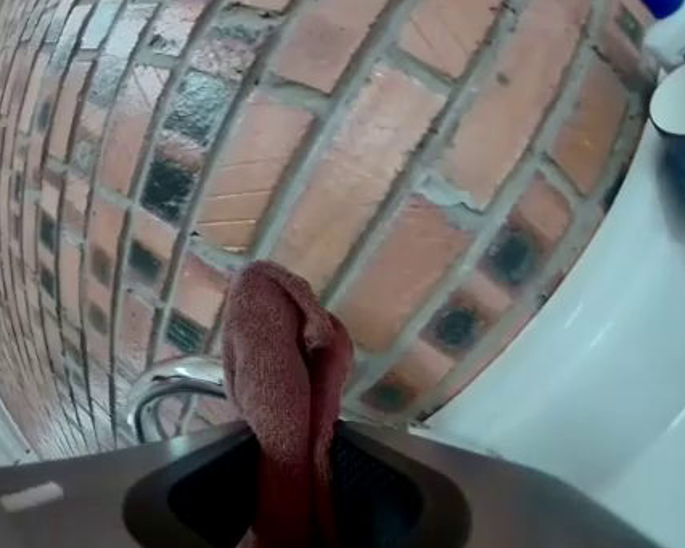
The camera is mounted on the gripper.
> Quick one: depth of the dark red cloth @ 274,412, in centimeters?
7.9cm
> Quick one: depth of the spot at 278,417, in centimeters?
7.8cm
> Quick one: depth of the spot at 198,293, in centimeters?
17.9cm
